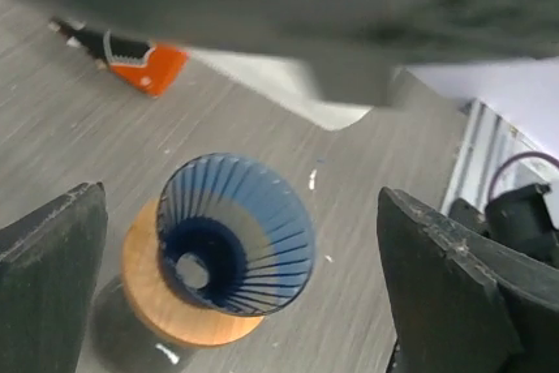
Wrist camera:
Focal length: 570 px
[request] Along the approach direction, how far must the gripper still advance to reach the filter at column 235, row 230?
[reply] 101 millimetres forward.
